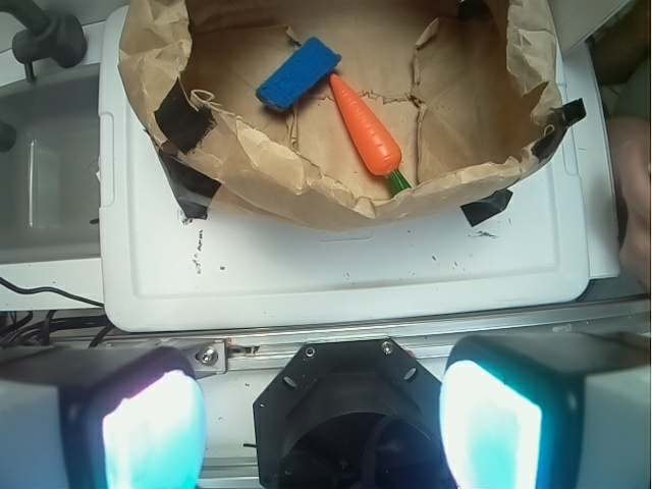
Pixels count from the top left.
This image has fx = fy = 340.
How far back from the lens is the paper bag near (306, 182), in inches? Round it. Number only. 7
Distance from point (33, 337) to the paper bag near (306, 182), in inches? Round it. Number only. 12
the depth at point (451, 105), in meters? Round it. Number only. 0.28
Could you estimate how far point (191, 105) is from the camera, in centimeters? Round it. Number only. 18
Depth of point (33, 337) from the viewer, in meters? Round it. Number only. 0.28
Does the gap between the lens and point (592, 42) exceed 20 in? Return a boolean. False
